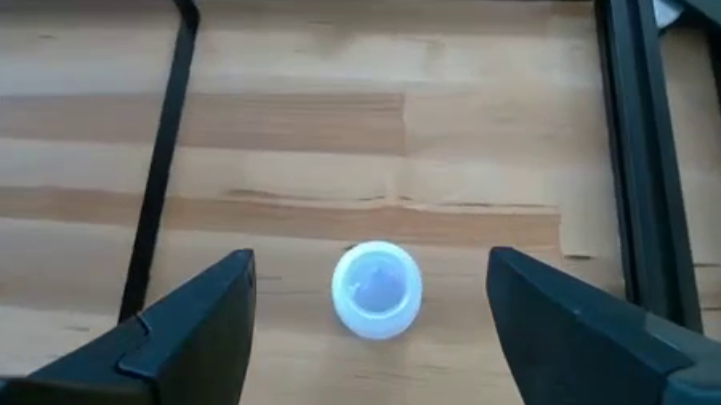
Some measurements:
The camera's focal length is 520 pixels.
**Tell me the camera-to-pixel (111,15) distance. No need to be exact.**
around 293 millimetres

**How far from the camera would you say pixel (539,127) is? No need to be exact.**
around 266 millimetres

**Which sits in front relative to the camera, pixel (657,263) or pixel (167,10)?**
pixel (657,263)

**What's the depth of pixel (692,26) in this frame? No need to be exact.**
around 266 millimetres

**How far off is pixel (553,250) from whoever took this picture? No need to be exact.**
around 247 millimetres

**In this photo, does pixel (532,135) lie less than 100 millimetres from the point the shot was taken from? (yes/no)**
no

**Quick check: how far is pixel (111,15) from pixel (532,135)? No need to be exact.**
around 247 millimetres

